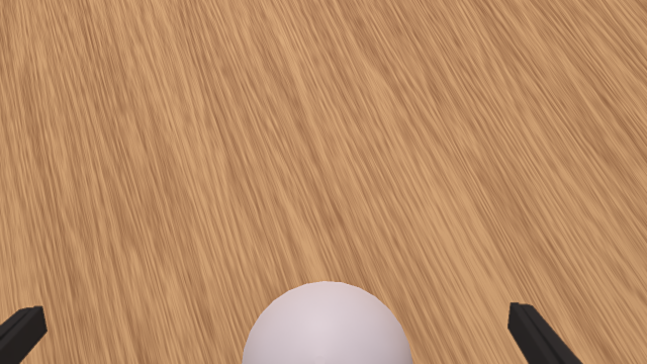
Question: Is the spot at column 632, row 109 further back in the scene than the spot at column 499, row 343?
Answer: yes

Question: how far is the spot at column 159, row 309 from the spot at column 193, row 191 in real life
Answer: My estimate is 6.2 centimetres.

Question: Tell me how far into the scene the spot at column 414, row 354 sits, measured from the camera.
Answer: That's 23.8 centimetres.

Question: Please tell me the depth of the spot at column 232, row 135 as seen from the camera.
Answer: The camera is 28.9 centimetres from the spot at column 232, row 135.

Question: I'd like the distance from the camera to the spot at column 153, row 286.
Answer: Roughly 26.0 centimetres from the viewpoint.

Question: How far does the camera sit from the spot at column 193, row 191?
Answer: It's about 27.8 centimetres away.

